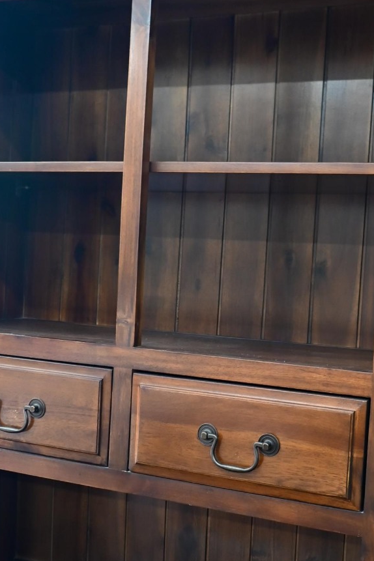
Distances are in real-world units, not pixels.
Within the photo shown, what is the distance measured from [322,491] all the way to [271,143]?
75 centimetres

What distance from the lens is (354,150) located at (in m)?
1.63

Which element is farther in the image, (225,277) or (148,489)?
(225,277)

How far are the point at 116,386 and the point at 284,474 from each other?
1.13 feet

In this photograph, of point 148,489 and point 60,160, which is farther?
point 60,160

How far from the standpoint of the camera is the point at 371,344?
1.60 metres

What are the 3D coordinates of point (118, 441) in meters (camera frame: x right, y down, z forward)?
(-0.12, 0.29, 1.47)

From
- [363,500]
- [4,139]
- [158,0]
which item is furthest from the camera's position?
[4,139]

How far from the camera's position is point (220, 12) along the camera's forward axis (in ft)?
5.70

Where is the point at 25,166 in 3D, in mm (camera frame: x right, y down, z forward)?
(-309, -217, 1592)

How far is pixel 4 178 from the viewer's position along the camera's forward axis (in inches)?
73.9

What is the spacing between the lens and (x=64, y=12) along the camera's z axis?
184cm

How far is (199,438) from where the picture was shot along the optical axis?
1.39 m

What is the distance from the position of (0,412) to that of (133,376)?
1.01 ft

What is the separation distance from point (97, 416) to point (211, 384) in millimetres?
237

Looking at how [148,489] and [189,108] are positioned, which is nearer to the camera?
[148,489]

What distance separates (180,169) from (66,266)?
59 centimetres

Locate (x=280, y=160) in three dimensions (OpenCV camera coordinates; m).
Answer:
(0.19, -0.25, 1.70)

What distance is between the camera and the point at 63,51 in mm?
1936

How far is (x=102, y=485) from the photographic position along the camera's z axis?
4.87 ft

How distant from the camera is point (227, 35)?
175cm

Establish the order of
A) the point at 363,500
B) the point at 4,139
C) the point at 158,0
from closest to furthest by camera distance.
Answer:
the point at 363,500, the point at 158,0, the point at 4,139

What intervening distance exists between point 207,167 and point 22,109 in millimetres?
718
